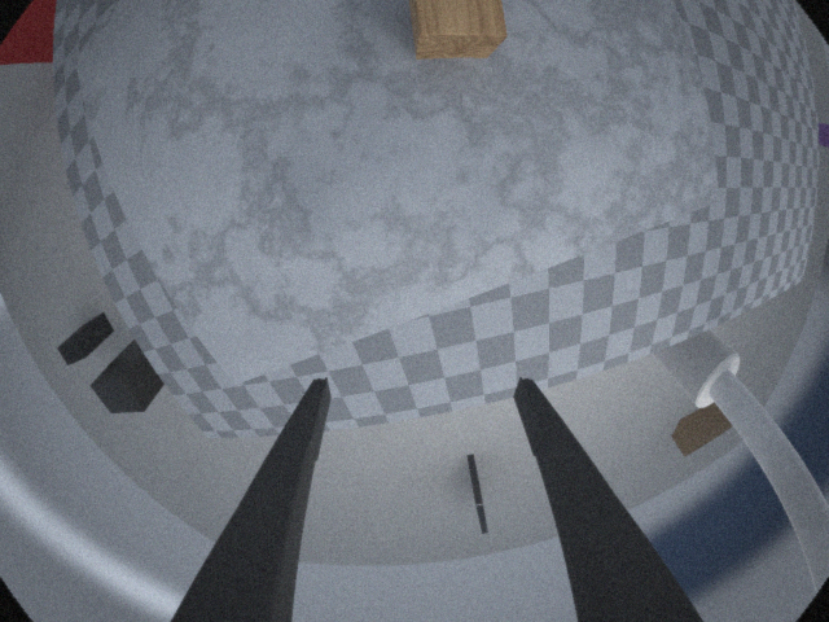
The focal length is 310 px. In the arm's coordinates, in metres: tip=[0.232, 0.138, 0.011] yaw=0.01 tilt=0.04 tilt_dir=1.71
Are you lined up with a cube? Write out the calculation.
Cube: pixel (456, 27)
Going straight down, the gripper lands at: (417, 292)
Error right in the image ≈ 0.009 m
Error up in the image ≈ 0.150 m
Image right, in the arm's axes = (cos(yaw), sin(yaw)) = (cos(0.01), sin(0.01)) = (1.000, 0.010)
Image up, in the arm's axes = (-sin(yaw), cos(yaw)) = (-0.010, 1.000)
Move = error right × image right + error up × image up = 0.009 × (1.000, 0.010) + 0.150 × (-0.010, 1.000) = (0.007, 0.150) m
Target = tip + move = (0.232, 0.138) + (0.007, 0.150) = (0.239, 0.288) m
Distance to move = √(0.007² + 0.150²) = 0.150 m
Lined up (within 0.02 m)? 0.150 ≥ 0.02, so no
